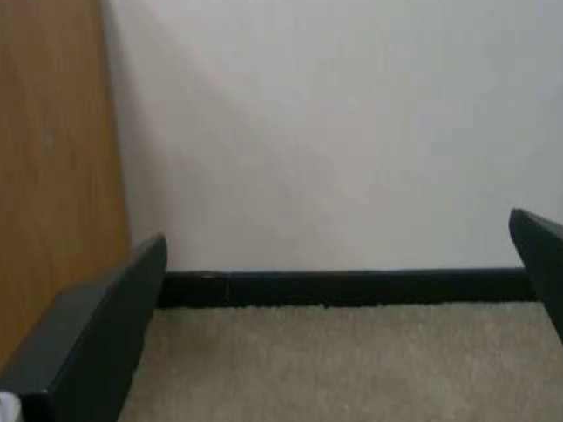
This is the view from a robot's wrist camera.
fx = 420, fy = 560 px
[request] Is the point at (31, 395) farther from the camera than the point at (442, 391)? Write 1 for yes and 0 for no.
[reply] 0
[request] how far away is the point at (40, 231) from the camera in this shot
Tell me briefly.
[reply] Maybe 0.458 m.
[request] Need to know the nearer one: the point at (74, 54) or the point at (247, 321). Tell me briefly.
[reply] The point at (74, 54).
